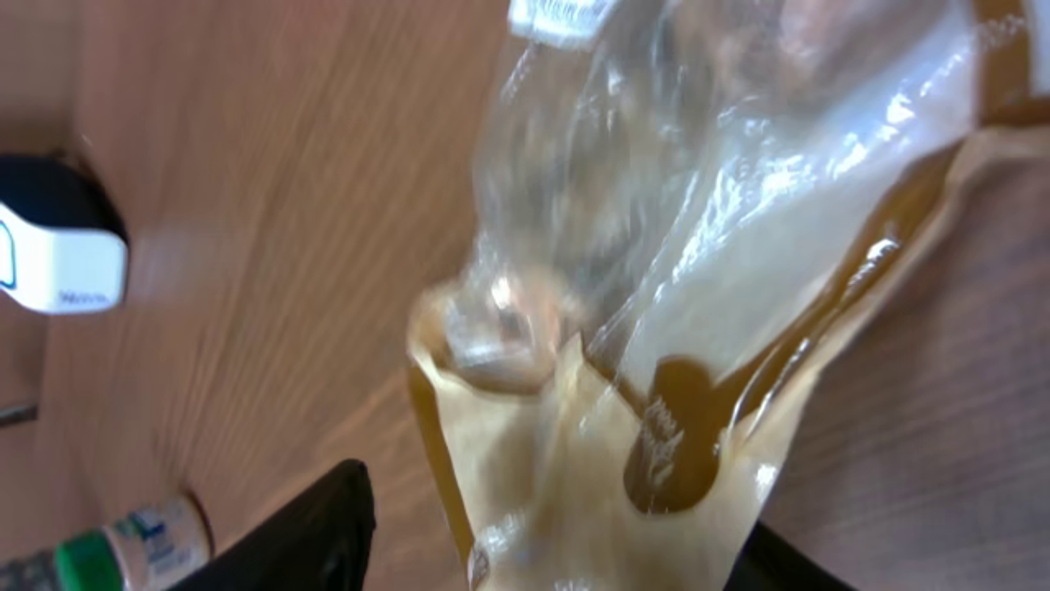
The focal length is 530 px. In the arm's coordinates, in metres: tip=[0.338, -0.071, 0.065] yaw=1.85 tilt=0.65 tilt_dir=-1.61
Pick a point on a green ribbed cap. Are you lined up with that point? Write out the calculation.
Green ribbed cap: pixel (86, 560)
Going straight down, the gripper lands at: (669, 369)
Offset right in the picture: about -0.385 m
Offset up in the picture: about -0.215 m
Picture right, in the arm's axes = (cos(yaw), sin(yaw)) = (cos(1.85), sin(1.85)) = (-0.276, 0.961)
Picture up, in the arm's axes = (-sin(yaw), cos(yaw)) = (-0.961, -0.276)
Move = offset right * picture right + offset up * picture up = -0.385 * (-0.276, 0.961) + (-0.215) * (-0.961, -0.276) = (0.313, -0.311) m
Target = tip + move = (0.338, -0.071) + (0.313, -0.311) = (0.651, -0.382) m
Length of the move = sqrt(0.313^2 + (-0.311)^2) = 0.441 m
Lined up (within 0.02 m)? 0.441 >= 0.02, so no
